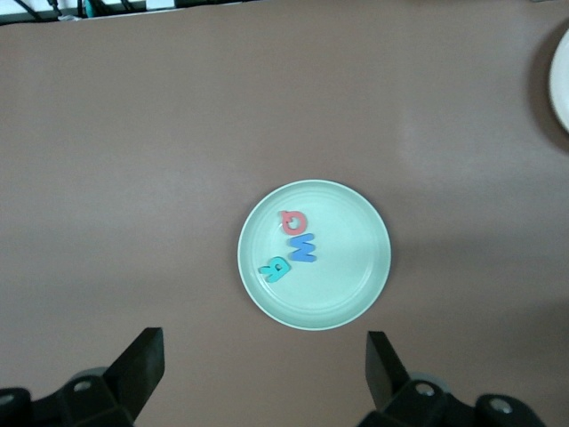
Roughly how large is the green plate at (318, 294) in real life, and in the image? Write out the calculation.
Real span ≈ 20.0 cm
Edges: (260, 308), (367, 201)
Apparent span = √((367 − 260)² + (308 − 201)²) = 151 px
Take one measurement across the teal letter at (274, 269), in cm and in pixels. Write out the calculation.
Real span ≈ 3.3 cm
Edges: (267, 275), (285, 261)
Apparent span = √((285 − 267)² + (275 − 261)²) = 23 px
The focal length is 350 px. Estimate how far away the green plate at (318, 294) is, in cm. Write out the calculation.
Depth = focal length × real span ÷ apparent span = 350 × 20.0 ÷ 151 = 46.4 cm
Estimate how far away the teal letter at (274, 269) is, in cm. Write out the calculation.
Depth = focal length × real span ÷ apparent span = 350 × 3.3 ÷ 23 = 50.2 cm
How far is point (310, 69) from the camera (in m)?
0.465
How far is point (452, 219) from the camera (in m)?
0.469
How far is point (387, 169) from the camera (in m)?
0.468
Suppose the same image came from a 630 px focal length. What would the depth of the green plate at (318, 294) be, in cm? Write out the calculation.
Depth = focal length × real span ÷ apparent span = 630 × 20.0 ÷ 151 = 83.4 cm
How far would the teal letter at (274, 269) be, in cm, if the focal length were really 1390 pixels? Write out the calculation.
Depth = focal length × real span ÷ apparent span = 1390 × 3.3 ÷ 23 = 199.4 cm
